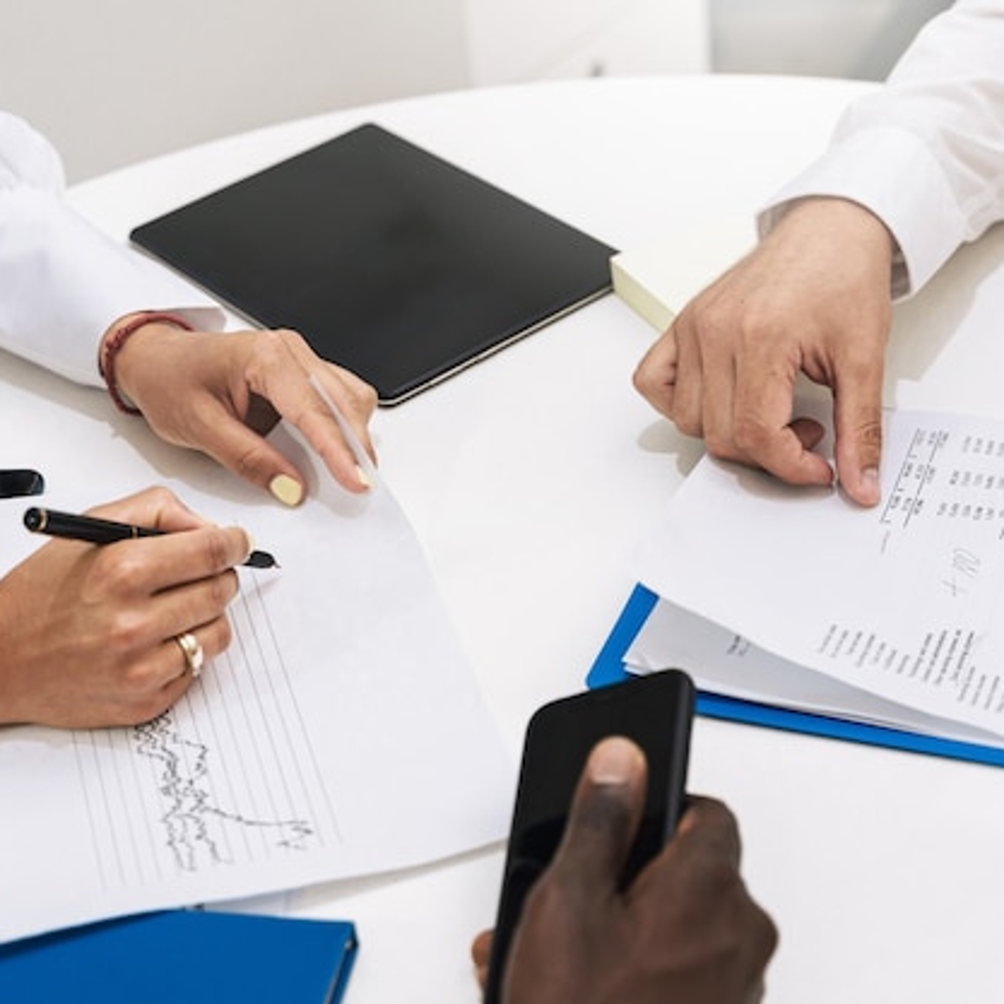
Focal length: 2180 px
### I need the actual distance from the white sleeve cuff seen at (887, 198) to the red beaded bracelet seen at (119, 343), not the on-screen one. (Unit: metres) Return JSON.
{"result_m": 0.414}

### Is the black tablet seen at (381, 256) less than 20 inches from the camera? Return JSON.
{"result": false}

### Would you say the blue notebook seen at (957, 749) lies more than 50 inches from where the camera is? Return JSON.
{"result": false}

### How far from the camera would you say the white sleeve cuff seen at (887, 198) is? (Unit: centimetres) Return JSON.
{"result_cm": 115.7}

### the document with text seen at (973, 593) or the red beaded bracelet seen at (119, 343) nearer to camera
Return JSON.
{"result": "document with text"}

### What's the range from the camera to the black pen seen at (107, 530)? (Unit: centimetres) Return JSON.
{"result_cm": 96.4}

